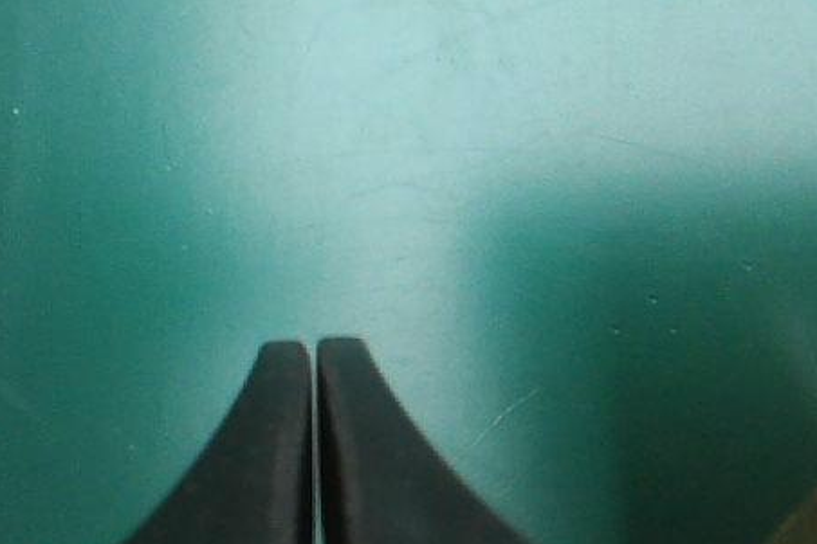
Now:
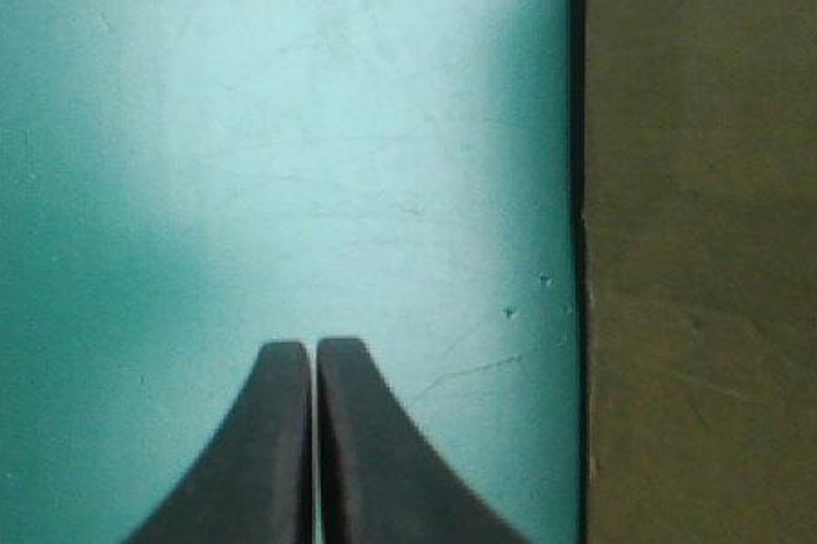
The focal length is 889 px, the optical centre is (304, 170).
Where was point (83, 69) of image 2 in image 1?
[220, 71]
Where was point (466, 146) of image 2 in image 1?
[580, 163]
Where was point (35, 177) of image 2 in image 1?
[171, 171]
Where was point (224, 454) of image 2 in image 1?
on the gripper
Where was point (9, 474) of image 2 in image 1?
[133, 447]
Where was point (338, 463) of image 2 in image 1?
on the gripper
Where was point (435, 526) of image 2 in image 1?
on the gripper
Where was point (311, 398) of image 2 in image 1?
on the gripper
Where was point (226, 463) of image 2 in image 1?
on the gripper
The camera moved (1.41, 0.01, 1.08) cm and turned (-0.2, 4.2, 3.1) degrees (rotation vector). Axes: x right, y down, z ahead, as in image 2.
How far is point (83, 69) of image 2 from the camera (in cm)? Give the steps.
Same point in image 1: (220, 71)
Lens distortion: small
With the camera's turn undone = (220, 71) rotated by (0.2, -4.2, -3.1) degrees = (148, 73)
Shift in x = 148 - 83 = 65 px
Pixels from centre = 148 - 304 = -156 px
Depth = (focal length · move right - pixels from centre · move ahead) / shift = (889 · 1.41 - (-156) · 1.08) / 65 = (1253.49 - (-168.48)) / 65 = 1421.97 / 65 = 21.9 cm
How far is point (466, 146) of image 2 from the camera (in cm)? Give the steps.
Same point in image 1: (580, 163)
Lens distortion: small
With the camera's turn undone = (580, 163) rotated by (0.2, -4.2, -3.1) degrees = (509, 147)
Shift in x = 509 - 466 = 43 px
Pixels from centre = 509 - 304 = 205 px
Depth = (focal length · move right - pixels from centre · move ahead) / shift = (889 · 1.41 - 205 · 1.08) / 43 = (1253.49 - 221.4) / 43 = 1032.09 / 43 = 24.0 cm
